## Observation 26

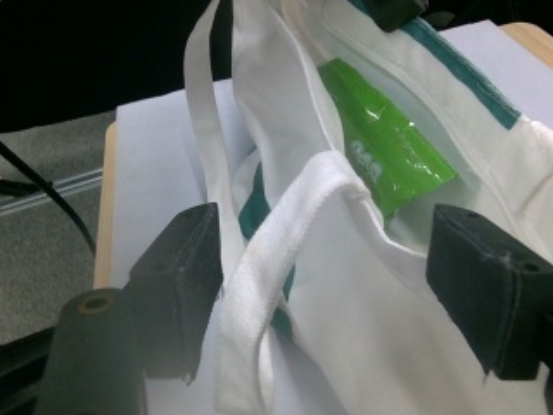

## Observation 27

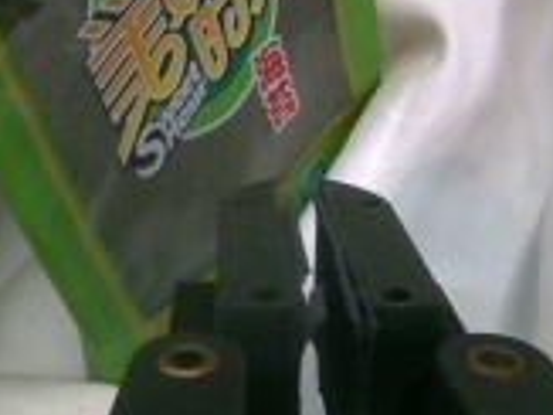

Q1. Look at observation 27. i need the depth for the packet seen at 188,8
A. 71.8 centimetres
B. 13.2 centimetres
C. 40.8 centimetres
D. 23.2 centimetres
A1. B. 13.2 centimetres

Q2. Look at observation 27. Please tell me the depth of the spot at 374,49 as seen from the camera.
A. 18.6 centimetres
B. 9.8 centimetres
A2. A. 18.6 centimetres

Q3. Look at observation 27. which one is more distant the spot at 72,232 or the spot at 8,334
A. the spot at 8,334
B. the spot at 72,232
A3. A. the spot at 8,334

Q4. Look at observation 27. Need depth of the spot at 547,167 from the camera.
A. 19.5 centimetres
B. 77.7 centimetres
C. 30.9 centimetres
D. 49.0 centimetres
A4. A. 19.5 centimetres

